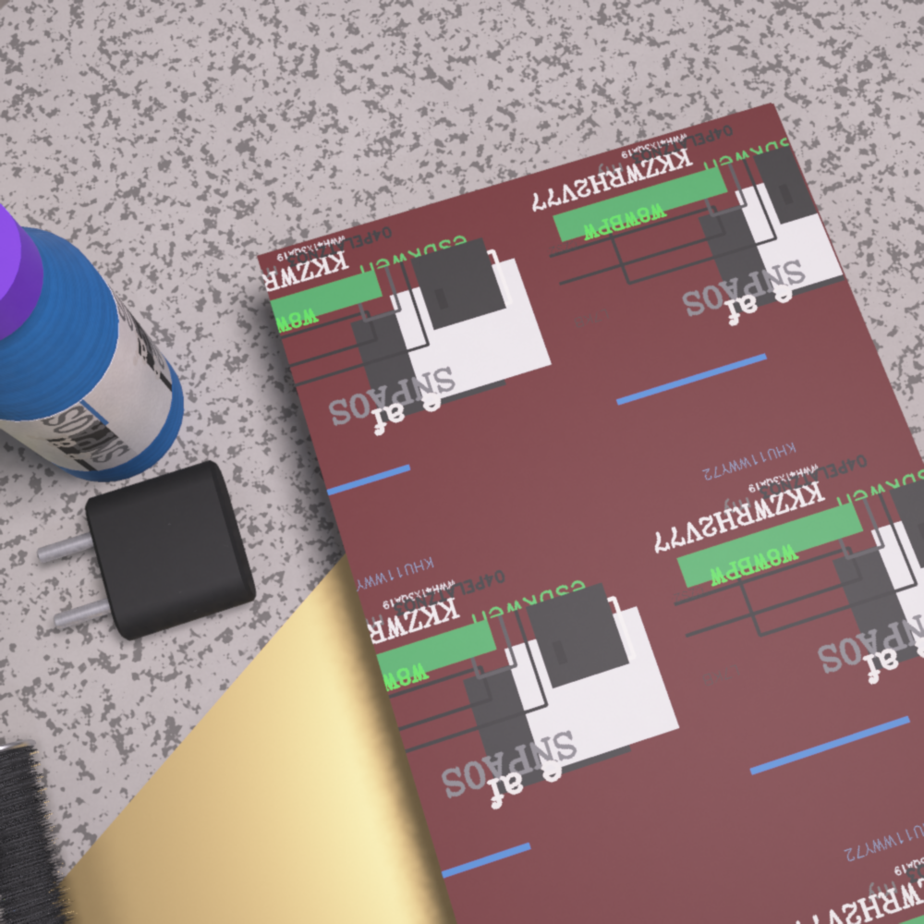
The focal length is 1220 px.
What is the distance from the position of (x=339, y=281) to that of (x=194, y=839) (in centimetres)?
15.3

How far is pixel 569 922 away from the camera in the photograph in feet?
0.944

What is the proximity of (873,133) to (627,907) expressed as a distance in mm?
236

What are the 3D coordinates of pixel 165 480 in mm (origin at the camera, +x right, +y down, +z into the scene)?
(-80, 5, 332)

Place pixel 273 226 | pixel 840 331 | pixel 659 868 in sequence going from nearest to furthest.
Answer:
1. pixel 659 868
2. pixel 840 331
3. pixel 273 226

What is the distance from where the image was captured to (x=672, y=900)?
0.947ft

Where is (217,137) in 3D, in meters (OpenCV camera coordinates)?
(-0.074, -0.099, 0.371)

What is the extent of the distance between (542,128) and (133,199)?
0.125 m

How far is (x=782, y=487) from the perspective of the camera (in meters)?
0.311

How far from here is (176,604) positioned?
1.061 feet

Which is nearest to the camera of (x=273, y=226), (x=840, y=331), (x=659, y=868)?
(x=659, y=868)

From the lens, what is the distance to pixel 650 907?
0.946 ft

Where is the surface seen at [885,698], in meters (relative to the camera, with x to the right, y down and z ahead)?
(0.104, 0.058, 0.299)

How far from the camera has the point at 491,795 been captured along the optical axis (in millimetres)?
294

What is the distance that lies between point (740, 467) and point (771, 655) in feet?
0.157

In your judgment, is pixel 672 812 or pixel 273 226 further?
pixel 273 226

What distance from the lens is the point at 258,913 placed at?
0.320m

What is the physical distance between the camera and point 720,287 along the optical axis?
323mm

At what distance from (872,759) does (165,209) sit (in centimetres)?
24.9

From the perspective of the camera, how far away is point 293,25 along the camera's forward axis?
0.379 metres

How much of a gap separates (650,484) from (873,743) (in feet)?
0.271

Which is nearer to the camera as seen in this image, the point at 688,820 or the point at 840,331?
the point at 688,820
